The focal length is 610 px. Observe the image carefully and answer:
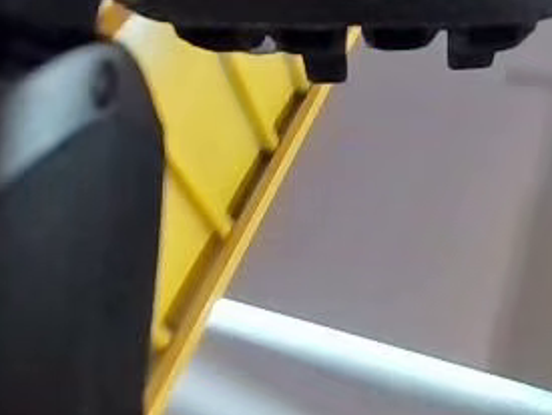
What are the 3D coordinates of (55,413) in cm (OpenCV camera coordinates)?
(-2.3, 2.1, 6.6)

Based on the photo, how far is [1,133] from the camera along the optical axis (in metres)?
0.052

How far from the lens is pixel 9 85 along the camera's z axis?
5.2cm

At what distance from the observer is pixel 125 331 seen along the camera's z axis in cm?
7.7

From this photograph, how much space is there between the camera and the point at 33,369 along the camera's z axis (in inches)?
2.39

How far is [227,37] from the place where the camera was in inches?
3.74

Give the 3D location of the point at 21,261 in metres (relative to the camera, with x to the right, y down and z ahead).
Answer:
(-0.023, 0.005, 0.055)

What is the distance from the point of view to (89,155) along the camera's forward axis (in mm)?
64

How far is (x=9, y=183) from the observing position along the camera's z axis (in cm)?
5.4

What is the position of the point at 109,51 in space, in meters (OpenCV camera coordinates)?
(-0.018, -0.017, 0.064)

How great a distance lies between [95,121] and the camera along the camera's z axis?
6.4 cm

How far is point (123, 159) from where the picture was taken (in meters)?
0.070
